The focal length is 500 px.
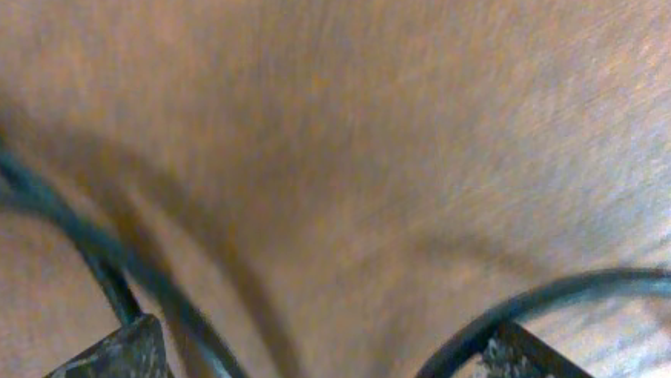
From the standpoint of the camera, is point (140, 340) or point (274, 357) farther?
point (274, 357)

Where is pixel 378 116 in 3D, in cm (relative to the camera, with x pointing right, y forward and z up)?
(1.2, 13.3, 2.0)

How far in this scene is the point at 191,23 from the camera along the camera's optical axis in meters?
0.133

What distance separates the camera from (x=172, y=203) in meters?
0.131

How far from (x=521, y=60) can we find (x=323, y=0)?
0.186ft

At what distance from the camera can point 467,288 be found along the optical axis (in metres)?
0.131

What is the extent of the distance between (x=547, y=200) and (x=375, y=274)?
5.0 cm

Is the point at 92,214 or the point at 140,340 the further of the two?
the point at 92,214

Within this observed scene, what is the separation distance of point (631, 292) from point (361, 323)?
72mm

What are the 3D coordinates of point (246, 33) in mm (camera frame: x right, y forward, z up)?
(-24, 134, 42)

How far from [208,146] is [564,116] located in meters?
0.097

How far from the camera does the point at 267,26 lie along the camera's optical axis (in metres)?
0.134

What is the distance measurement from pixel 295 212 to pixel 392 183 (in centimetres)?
2.7

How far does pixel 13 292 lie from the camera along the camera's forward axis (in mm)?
129

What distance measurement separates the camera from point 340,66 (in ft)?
0.439

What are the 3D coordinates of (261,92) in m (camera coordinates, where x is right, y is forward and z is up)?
(-0.020, 0.133, 0.026)

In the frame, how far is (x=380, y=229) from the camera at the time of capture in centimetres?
13.2

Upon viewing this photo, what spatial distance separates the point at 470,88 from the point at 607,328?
0.073m

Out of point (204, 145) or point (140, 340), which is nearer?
point (140, 340)

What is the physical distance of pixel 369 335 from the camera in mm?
130

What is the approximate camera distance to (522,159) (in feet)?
0.439
